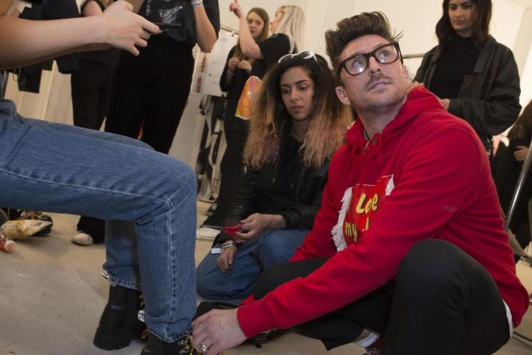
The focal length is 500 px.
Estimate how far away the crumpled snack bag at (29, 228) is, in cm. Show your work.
Opposite edges: (1, 228), (51, 223)
Actual span ≈ 22.1 cm
Apparent span = √((51 − 1)² + (228 − 223)²) = 50 px
Distance from the camera = focal length × actual span ÷ apparent span = 500 × 22.1 ÷ 50 = 221.0 cm
